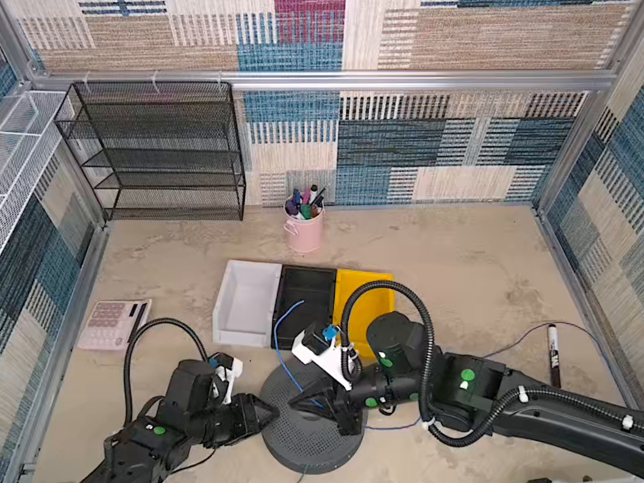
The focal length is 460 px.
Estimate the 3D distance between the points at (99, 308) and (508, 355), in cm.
88.2
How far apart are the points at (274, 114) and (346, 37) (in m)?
0.236
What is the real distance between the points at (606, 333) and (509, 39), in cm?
67.3
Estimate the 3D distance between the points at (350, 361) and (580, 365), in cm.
61.9
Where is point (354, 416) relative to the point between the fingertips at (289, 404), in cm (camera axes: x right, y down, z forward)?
8.5, -0.5, -6.5
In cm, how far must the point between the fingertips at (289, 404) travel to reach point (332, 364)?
11.5
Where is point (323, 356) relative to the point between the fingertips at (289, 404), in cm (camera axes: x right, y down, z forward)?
4.5, -8.4, -7.1
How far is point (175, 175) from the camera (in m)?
1.185
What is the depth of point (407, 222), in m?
1.209
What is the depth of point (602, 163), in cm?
104.1
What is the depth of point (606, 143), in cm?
102.7
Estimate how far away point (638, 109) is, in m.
0.928
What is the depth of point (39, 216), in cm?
99.4
